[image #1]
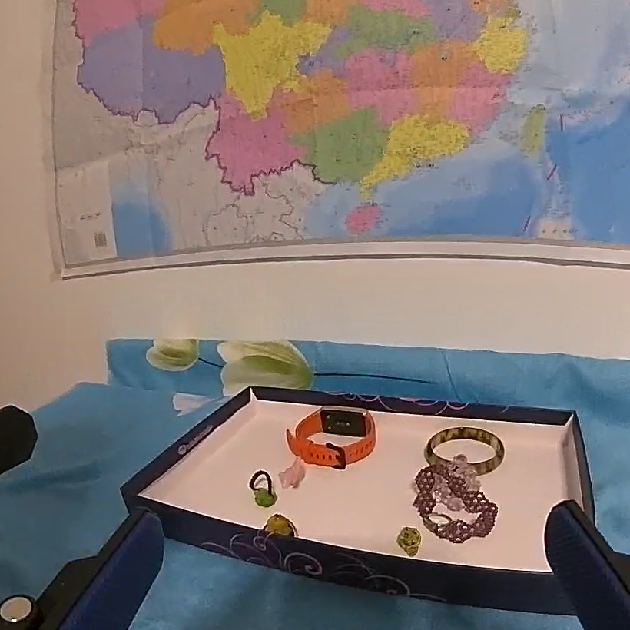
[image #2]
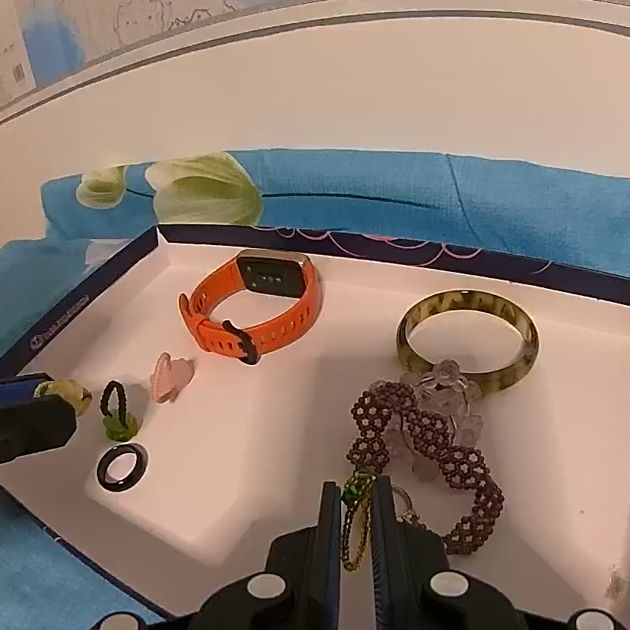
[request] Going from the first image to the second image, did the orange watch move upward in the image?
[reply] yes
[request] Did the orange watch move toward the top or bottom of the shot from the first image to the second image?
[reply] top
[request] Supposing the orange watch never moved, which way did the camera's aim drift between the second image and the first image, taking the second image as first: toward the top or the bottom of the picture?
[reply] the top
